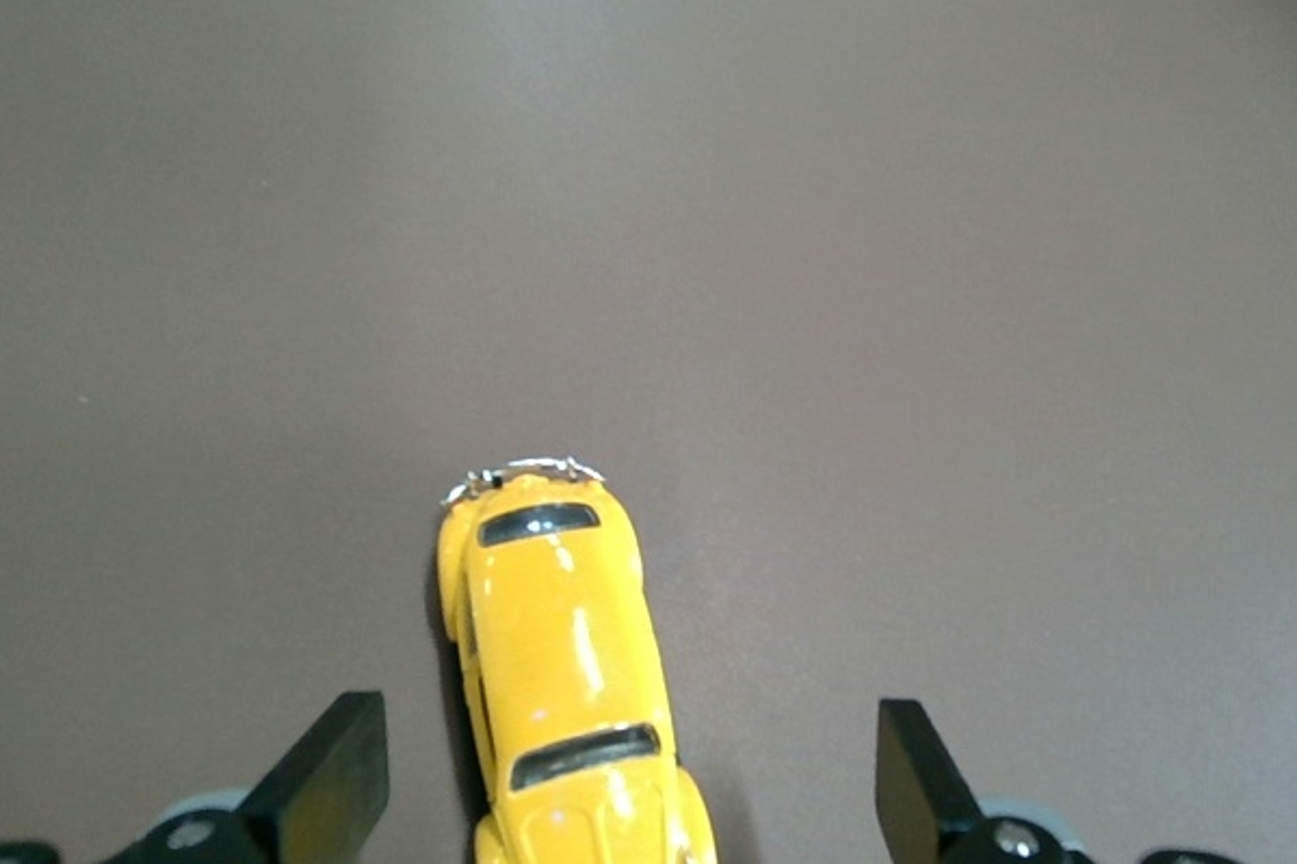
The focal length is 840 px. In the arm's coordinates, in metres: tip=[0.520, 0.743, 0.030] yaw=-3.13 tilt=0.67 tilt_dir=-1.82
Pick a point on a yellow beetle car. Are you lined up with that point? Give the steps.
Yellow beetle car: pixel (594, 836)
Going straight down, the gripper lands at: (633, 723)
Error right in the image ≈ -0.007 m
Error up in the image ≈ -0.020 m
Image right, in the arm's axes = (cos(yaw), sin(yaw)) = (cos(-3.13), sin(-3.13)) = (-1.000, -0.012)
Image up, in the arm's axes = (-sin(yaw), cos(yaw)) = (0.012, -1.000)
Move = error right * image right + error up * image up = -0.007 * (-1.000, -0.012) + (-0.020) * (0.012, -1.000) = (0.007, 0.020) m
Goal = tip + move = (0.520, 0.743) + (0.007, 0.020) = (0.527, 0.763) m
Distance to move = sqrt(0.007^2 + 0.020^2) = 0.021 m
Lined up (within 0.02 m)? 0.021 >= 0.02, so no
